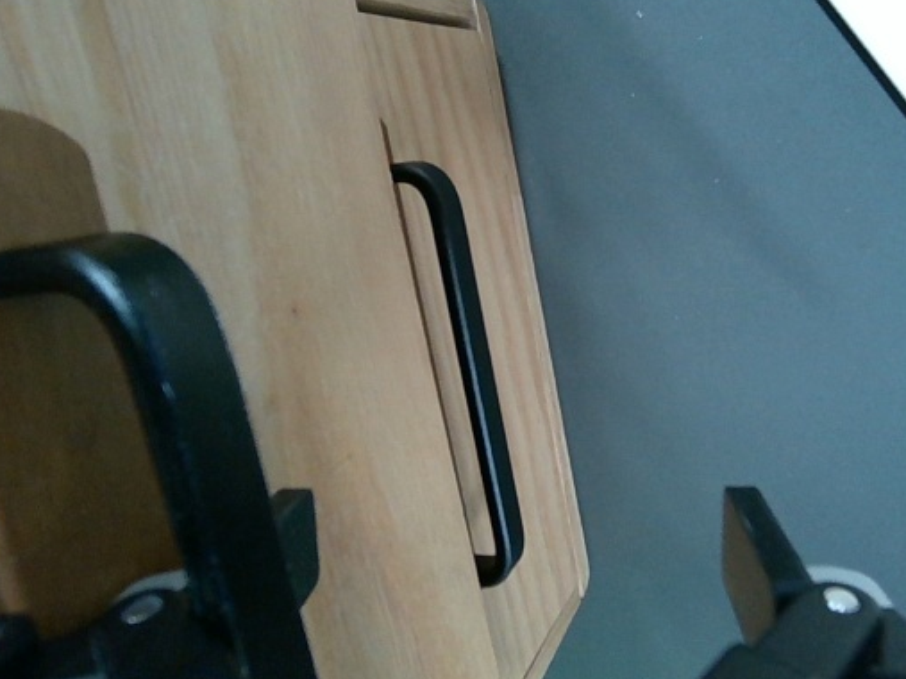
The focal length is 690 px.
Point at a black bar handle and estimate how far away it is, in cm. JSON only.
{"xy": [427, 177], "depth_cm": 24.3}
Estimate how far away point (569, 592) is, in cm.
38.0
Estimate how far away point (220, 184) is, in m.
0.17
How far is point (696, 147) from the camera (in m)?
0.34
